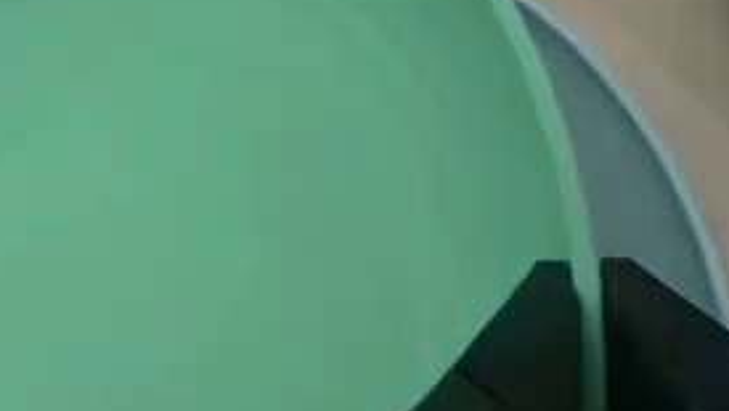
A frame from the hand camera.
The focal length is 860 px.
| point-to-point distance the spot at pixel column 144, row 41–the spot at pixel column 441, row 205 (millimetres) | 74 |
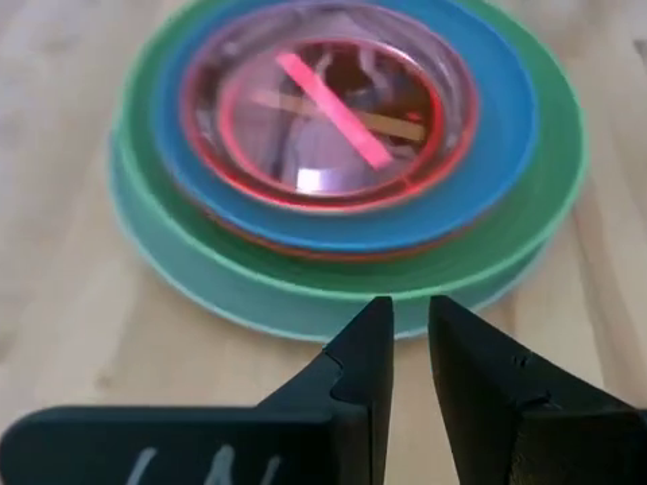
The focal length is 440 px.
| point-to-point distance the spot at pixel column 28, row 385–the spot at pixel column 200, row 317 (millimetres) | 72 |
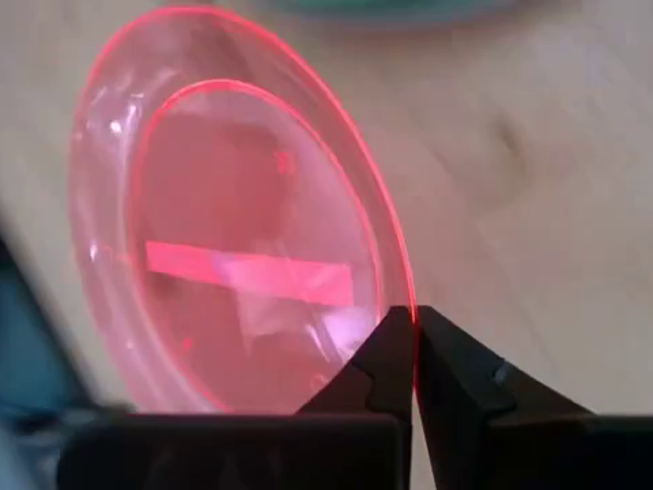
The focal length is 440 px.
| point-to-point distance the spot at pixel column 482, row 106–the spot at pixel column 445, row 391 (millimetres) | 111 |
